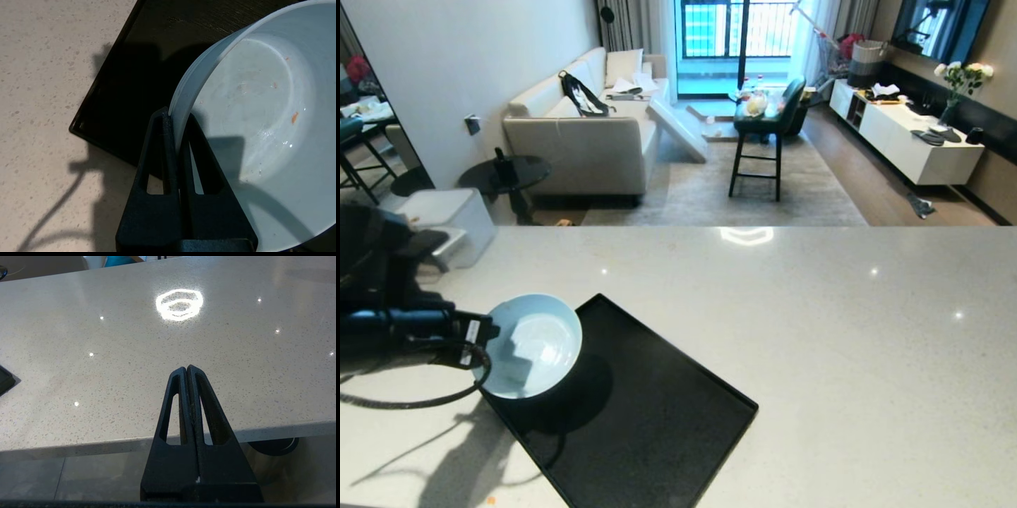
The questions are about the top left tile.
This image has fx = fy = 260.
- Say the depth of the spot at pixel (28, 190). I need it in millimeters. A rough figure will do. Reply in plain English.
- From where the picture was taken, the spot at pixel (28, 190) is about 271 mm away.
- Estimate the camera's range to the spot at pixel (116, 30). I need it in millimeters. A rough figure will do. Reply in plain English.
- Along the camera's viewing axis, the spot at pixel (116, 30) is 282 mm out.
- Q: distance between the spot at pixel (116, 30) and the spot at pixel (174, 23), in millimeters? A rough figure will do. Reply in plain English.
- From the spot at pixel (116, 30) to the spot at pixel (174, 23) it is 64 mm.
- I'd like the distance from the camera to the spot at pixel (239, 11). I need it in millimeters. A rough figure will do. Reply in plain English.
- Measured from the camera, the spot at pixel (239, 11) is 292 mm away.
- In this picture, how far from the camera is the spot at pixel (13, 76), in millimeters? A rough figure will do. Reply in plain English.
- The spot at pixel (13, 76) lies at roughly 270 mm from the camera.
